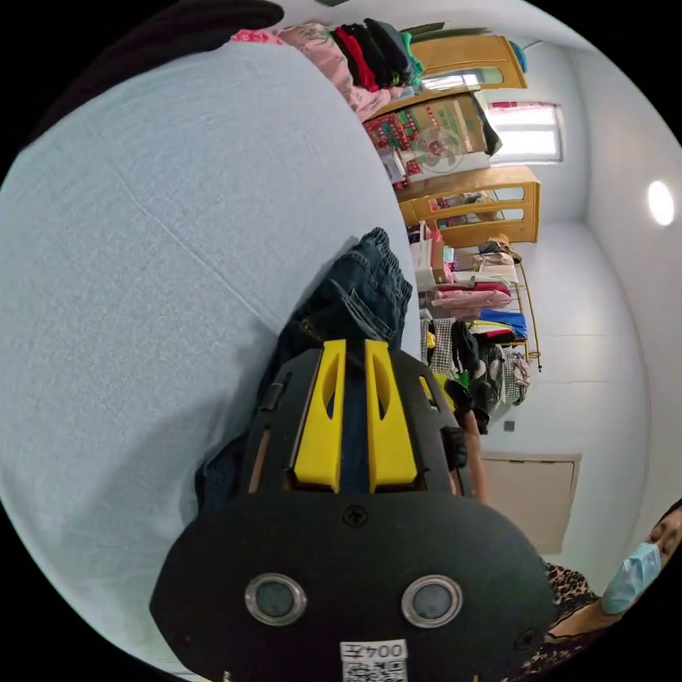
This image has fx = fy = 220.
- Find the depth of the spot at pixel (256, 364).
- 221 mm
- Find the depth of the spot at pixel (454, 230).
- 2700 mm
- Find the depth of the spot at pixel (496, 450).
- 1600 mm
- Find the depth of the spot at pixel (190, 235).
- 158 mm
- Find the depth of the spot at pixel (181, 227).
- 150 mm
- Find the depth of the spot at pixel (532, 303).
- 1976 mm
